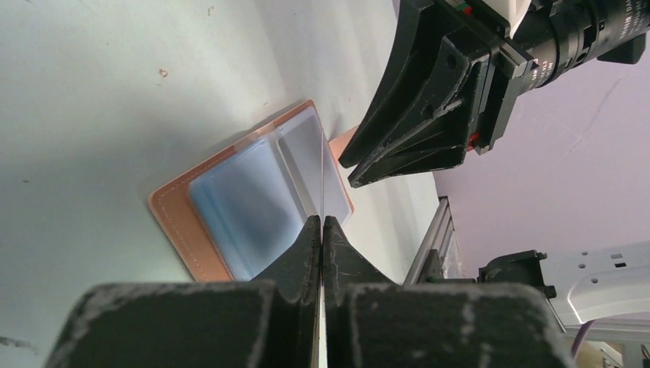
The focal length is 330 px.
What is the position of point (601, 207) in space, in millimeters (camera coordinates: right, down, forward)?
(500, 43, 590)

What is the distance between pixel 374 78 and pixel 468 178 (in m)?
0.367

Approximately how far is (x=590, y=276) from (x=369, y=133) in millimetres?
282

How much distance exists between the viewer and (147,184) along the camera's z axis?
0.141 m

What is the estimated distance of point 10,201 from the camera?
0.335 feet

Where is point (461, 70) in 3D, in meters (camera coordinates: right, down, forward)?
(0.066, -0.055, 0.160)

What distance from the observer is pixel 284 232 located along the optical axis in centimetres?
19.7

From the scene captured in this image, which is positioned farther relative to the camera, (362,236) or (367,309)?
(362,236)

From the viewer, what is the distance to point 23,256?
10.3cm

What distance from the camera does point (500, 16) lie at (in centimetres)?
16.0

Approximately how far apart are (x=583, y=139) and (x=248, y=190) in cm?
64.0

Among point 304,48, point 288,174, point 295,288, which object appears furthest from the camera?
point 304,48

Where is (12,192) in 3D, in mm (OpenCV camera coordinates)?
(-98, 3, 103)

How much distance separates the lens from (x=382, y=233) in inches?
14.26

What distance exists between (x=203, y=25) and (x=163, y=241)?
0.394 ft

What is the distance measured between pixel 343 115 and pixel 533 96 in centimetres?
45.3

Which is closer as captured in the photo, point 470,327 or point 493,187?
point 470,327

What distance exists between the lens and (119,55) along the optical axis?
139 millimetres

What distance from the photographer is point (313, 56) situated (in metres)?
0.291

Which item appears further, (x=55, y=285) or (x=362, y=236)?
(x=362, y=236)

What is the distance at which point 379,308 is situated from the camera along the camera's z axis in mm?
32

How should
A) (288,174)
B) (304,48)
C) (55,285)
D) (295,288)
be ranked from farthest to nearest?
(304,48) → (288,174) → (55,285) → (295,288)

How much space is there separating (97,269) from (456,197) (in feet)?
2.254
